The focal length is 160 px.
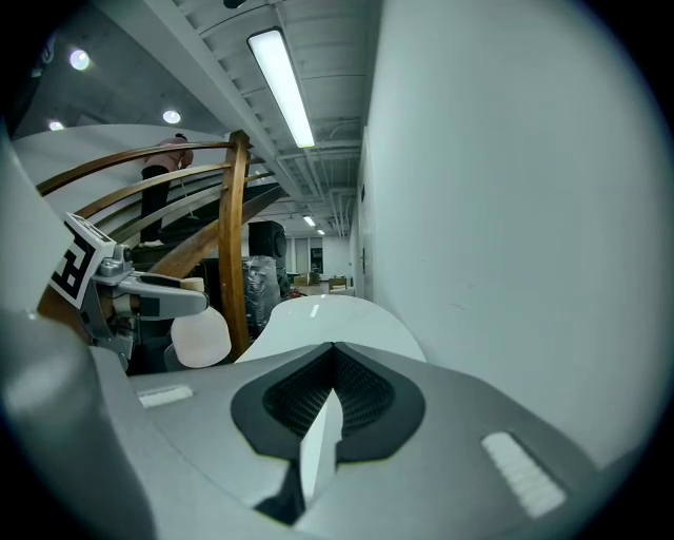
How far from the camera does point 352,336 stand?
0.510 meters

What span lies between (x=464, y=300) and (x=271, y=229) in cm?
259.3

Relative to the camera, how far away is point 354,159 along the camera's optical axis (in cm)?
186.1

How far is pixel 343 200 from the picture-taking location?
2.970m

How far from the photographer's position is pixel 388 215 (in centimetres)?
77.0

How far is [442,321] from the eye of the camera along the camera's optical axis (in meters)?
0.319

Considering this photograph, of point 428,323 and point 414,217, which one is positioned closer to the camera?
point 428,323

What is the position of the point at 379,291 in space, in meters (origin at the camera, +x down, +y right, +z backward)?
(0.159, 0.288, -1.005)

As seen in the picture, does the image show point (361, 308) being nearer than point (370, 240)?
Yes

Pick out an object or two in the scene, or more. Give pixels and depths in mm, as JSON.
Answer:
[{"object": "bottle", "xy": [201, 341], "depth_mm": 134}]

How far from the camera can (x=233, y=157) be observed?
1.120 m

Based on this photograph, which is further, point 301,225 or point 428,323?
point 301,225

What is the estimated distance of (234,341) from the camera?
123.3 cm

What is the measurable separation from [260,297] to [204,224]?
979 millimetres

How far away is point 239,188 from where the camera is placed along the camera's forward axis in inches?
48.09

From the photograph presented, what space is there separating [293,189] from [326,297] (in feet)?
7.504

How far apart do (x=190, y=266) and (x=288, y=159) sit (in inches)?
74.20

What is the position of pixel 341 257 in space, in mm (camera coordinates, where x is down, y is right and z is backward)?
(-253, 178, -4340)
